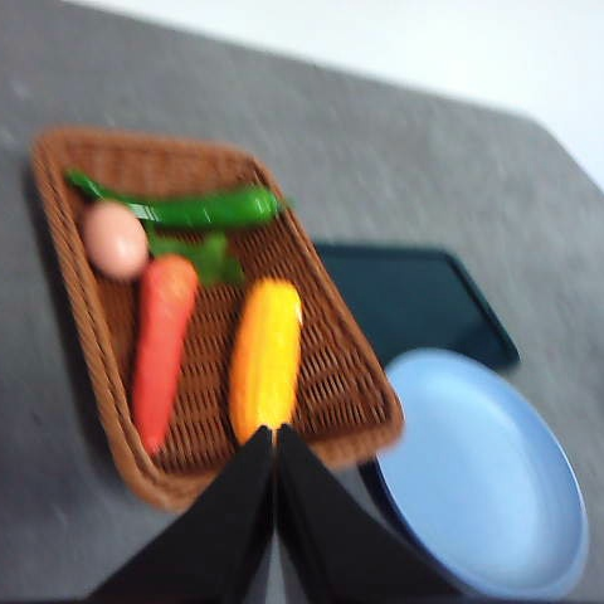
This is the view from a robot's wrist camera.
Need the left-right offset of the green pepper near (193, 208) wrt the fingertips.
0.066 m to the left.

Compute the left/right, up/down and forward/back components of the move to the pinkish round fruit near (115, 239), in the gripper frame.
0.111 m to the left / 0.026 m down / 0.278 m forward.

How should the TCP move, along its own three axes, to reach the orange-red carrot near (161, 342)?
0.074 m to the left / 0.081 m down / 0.228 m forward.

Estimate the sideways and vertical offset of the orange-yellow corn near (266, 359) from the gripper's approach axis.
0.007 m to the left / 0.097 m down.

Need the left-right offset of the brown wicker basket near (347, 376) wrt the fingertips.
0.051 m to the right.

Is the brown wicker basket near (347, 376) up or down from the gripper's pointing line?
Down.

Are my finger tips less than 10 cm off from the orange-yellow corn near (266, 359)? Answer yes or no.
No.

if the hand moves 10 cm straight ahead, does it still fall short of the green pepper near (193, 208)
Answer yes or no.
Yes.

